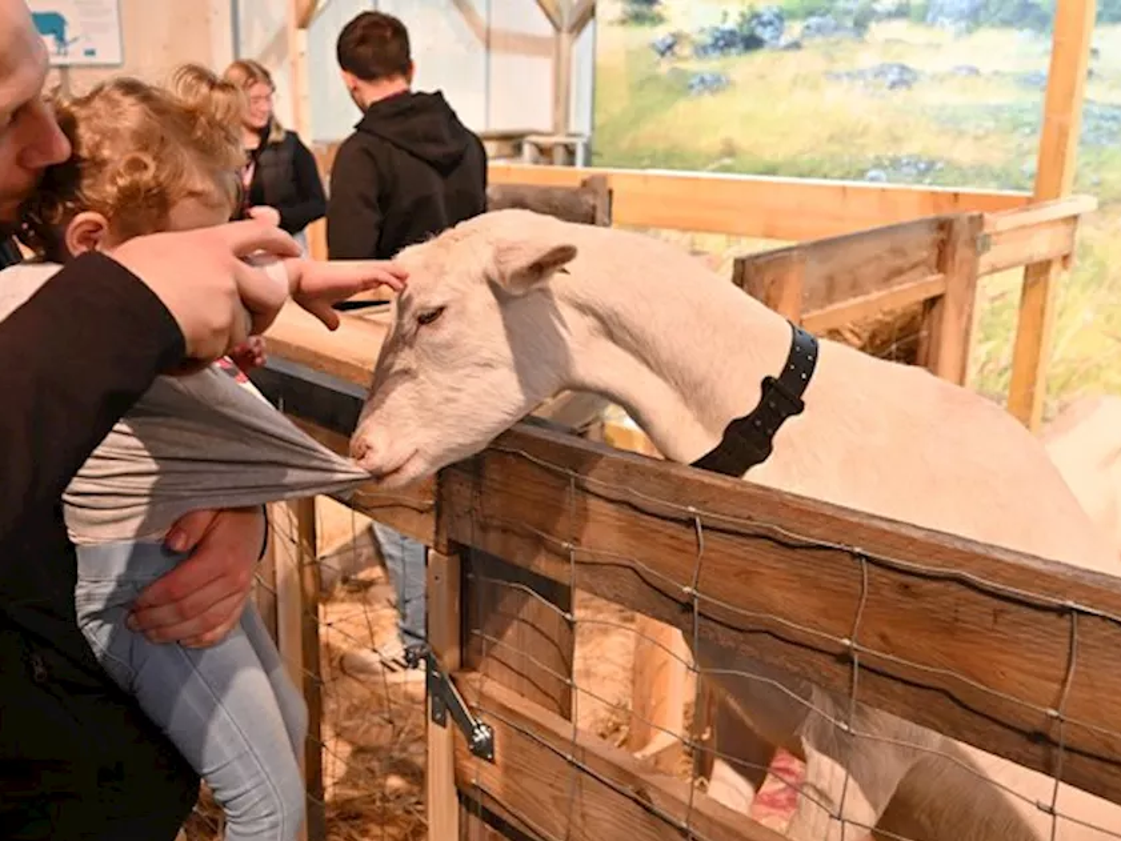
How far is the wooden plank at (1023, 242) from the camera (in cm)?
464.8
